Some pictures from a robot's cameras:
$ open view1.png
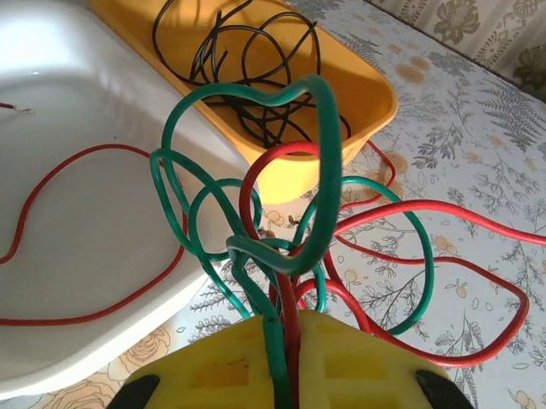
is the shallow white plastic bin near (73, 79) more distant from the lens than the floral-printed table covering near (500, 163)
No

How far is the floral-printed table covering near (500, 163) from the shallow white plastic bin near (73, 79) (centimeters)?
About 42 cm

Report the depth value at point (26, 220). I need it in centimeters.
About 22 cm

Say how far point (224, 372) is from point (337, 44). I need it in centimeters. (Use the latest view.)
About 31 cm

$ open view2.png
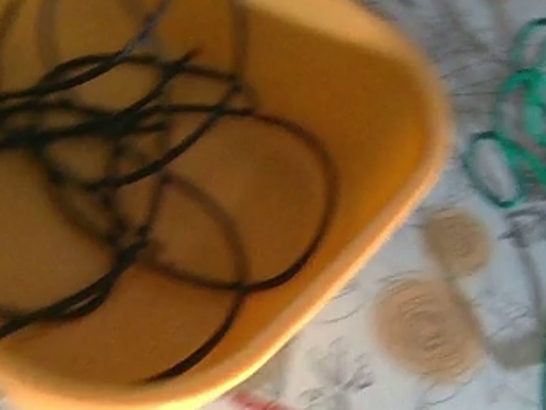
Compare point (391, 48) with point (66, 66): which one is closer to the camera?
Point (391, 48)

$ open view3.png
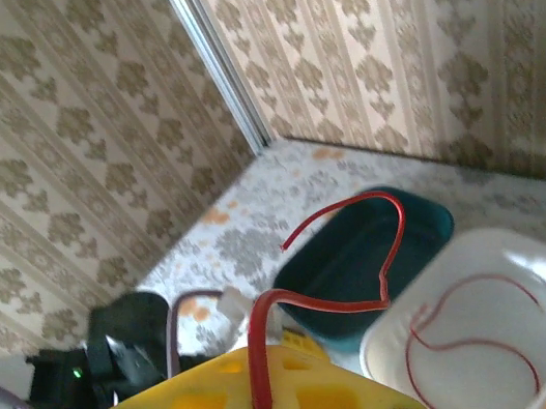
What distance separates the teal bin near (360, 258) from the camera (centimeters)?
About 62 cm

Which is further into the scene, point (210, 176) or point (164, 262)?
Point (210, 176)

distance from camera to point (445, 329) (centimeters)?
About 49 cm

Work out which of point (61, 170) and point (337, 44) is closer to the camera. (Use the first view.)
Point (61, 170)

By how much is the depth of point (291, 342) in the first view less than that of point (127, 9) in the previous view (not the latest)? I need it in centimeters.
22 cm

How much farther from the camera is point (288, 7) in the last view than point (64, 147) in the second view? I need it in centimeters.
43 cm

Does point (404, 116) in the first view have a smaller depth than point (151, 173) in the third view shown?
Yes

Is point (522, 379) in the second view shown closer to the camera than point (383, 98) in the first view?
Yes

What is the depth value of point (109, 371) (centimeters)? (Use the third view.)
About 32 cm

